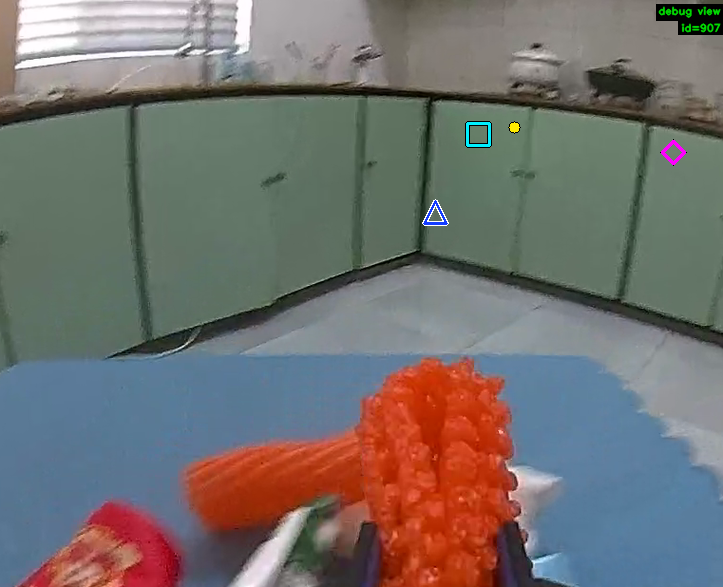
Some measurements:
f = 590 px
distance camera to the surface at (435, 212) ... 2.55 m
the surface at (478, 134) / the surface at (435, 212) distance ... 0.41 m
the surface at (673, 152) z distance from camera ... 1.82 m
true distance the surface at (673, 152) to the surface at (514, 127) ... 0.64 m
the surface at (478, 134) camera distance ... 2.33 m
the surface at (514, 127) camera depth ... 2.22 m
